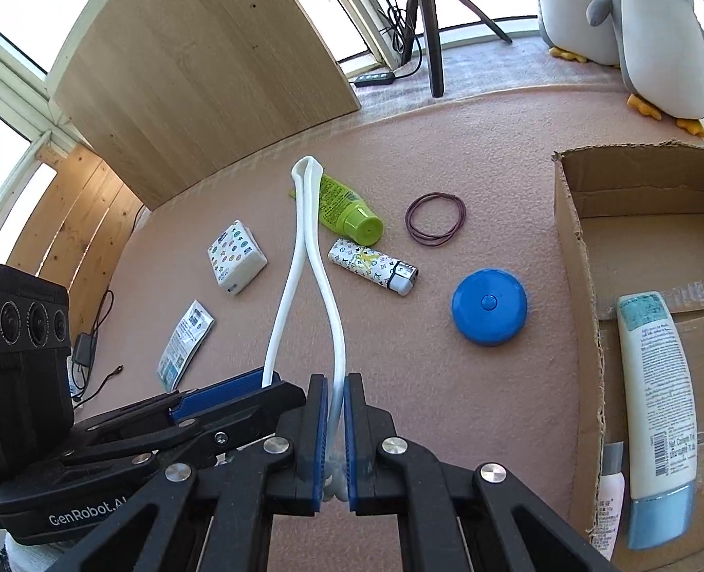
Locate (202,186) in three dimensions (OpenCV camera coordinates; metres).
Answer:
(-0.274, -0.188, 0.522)

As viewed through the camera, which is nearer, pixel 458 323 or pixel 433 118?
pixel 458 323

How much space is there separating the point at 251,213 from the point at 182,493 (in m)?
0.37

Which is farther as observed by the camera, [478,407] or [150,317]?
[150,317]

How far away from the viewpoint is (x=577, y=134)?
214mm

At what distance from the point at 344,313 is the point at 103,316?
590 millimetres

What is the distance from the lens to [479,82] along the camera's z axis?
31.0cm

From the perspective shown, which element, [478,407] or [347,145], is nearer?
[478,407]

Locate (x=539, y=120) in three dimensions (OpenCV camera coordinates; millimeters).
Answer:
(186, -164, 240)

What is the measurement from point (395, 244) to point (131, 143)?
0.57 m

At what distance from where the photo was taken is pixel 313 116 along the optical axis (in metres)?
0.41

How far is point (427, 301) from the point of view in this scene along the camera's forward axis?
21.8 cm

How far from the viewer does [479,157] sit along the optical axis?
0.26m

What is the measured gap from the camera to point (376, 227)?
255 millimetres

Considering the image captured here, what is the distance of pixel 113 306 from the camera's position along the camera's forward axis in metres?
0.51

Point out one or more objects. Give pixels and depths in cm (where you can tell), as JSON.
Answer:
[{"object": "lotion tube", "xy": [657, 407]}, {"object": "desk", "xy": [436, 397], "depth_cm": 18.5}, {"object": "long white looped massager", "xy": [315, 264]}]

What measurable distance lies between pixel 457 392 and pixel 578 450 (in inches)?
3.41

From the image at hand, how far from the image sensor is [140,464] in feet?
0.21
